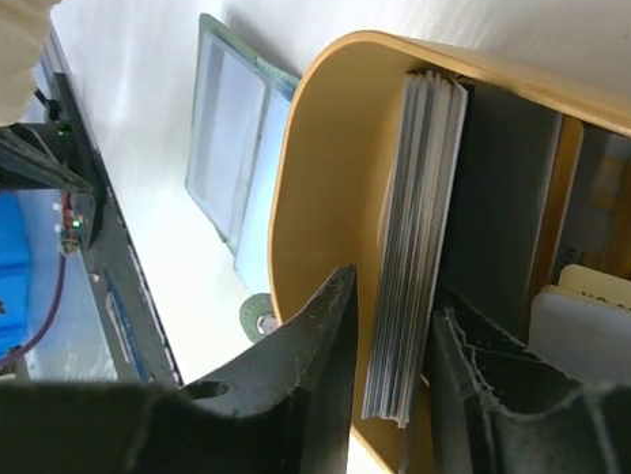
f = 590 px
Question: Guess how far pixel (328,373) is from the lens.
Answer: about 0.09 m

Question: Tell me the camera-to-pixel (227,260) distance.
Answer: about 0.33 m

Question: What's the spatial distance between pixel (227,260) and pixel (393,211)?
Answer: about 0.21 m

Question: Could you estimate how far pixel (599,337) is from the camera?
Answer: about 0.11 m

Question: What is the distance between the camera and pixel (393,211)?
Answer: about 0.13 m

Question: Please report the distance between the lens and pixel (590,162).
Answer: about 0.12 m

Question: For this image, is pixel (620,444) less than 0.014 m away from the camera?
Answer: nope

